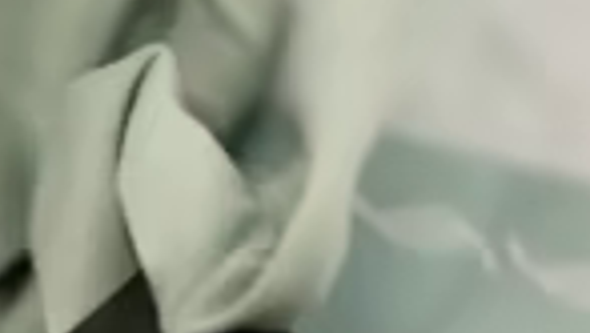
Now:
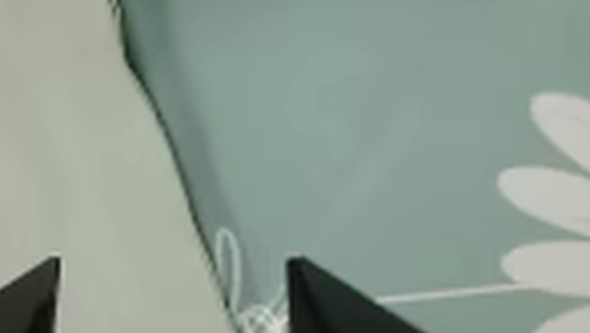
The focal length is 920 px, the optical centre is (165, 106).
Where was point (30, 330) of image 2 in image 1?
on the gripper
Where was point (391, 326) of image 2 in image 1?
on the gripper
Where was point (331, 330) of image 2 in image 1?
on the gripper
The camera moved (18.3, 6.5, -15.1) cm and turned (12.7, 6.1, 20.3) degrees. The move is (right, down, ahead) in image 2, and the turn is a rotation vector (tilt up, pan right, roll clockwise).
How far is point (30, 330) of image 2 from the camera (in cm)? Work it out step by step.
Same point in image 1: it moves with the camera, so can't triangulate
Estimated depth ~ 16.4 cm
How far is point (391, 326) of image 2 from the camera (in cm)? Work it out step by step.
Same point in image 1: it moves with the camera, so can't triangulate
Estimated depth ~ 15.5 cm
